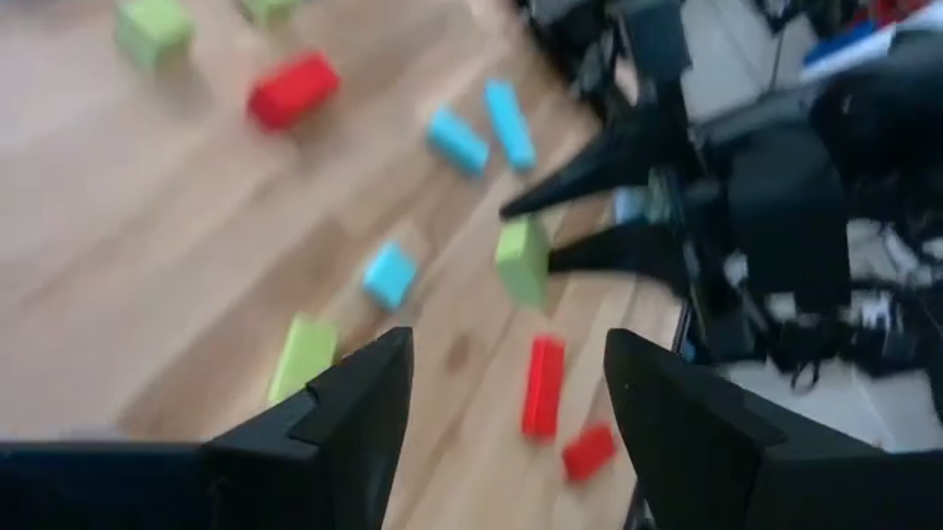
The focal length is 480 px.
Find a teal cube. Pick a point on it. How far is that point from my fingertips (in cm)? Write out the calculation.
Where the fingertips would meet: at (519, 352), depth ≈ 11.0 cm
Teal cube: at (391, 271), depth ≈ 35.0 cm
Ahead = object depth - fingertip depth = 35.0 - 11.0 = 24.0 cm
Right of the fingertips ≈ -7.1 cm
Down from the fingertips ≈ -1.8 cm
Total distance = √(ahead² + right² + down²) = √(24.0² + (-7.1)² + (-1.8)²) = 25.1 cm
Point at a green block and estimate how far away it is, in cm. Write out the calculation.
Location: (152, 24)
Opposite edges: (115, 35), (192, 35)
Size in the image = 192 - 115 = 77 px
True size ≈ 4.4 cm
Depth = focal length × true size / size in the image = 480 × 4.4 / 77 = 27.4 cm
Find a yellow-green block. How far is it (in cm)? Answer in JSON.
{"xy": [522, 252], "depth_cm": 23.1}
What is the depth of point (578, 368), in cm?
47.0
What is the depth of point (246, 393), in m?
0.282
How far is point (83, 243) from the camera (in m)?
0.251
